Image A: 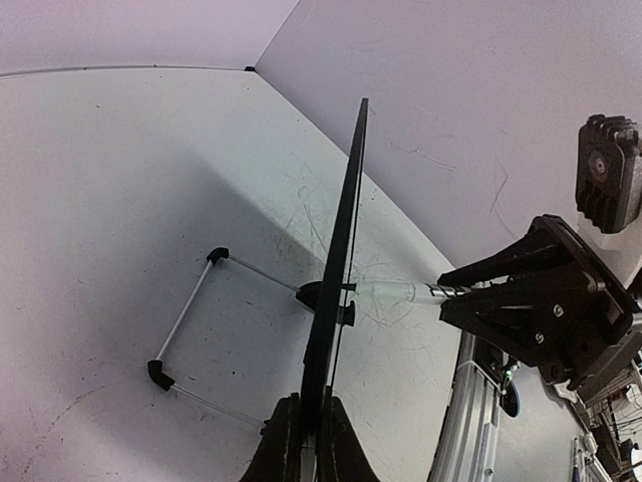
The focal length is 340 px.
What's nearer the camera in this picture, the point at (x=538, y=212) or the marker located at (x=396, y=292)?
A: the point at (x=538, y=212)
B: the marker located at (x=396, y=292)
B

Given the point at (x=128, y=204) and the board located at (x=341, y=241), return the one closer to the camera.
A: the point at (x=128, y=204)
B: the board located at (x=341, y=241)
B

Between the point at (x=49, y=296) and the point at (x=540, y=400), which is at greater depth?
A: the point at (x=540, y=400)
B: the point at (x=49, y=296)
A

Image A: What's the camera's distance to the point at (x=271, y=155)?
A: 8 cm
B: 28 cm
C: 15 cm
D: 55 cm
D

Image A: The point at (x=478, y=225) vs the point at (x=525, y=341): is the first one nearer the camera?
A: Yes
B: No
B

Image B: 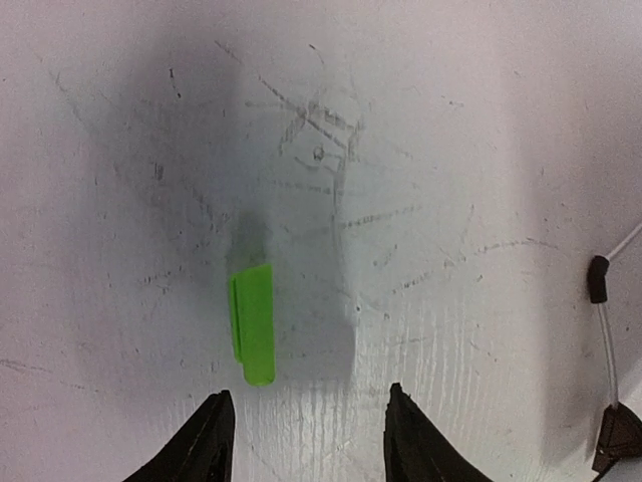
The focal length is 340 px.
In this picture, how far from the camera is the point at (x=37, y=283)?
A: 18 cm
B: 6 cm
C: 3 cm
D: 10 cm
D

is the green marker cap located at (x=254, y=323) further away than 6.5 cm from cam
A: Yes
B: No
A

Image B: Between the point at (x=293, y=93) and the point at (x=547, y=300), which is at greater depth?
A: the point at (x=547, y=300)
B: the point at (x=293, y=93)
A

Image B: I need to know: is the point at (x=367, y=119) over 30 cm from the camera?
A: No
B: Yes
A

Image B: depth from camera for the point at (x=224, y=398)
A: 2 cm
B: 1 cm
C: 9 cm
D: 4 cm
C

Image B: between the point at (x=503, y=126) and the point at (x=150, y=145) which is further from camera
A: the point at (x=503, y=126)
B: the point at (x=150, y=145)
A

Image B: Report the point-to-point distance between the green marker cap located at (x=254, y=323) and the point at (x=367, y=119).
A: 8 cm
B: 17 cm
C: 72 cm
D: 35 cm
A

